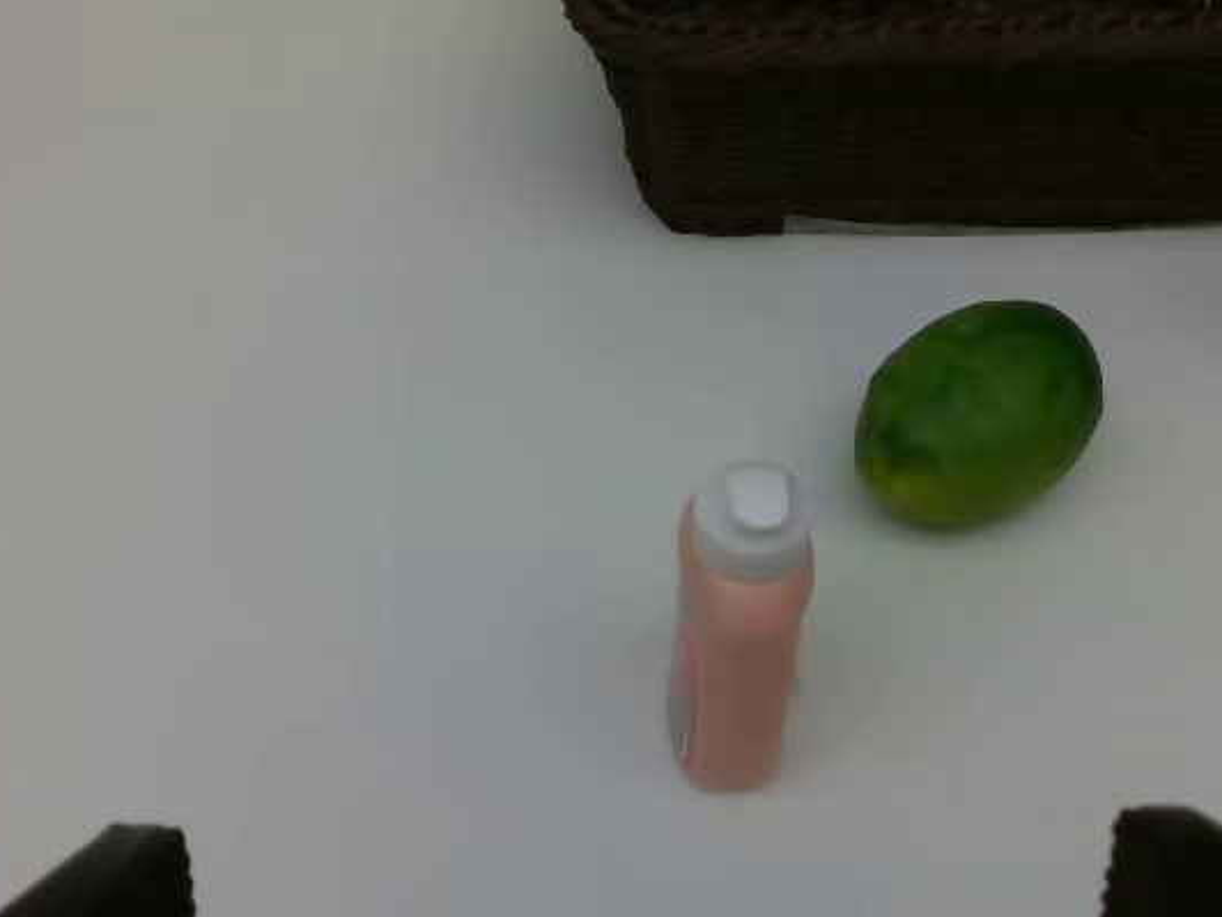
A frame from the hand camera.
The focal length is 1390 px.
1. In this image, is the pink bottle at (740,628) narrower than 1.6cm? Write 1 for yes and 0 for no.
0
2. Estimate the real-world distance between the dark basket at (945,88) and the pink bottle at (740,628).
Roughly 23.7cm
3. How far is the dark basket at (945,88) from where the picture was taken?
Roughly 47.3cm
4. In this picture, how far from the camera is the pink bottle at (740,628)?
Roughly 33.0cm
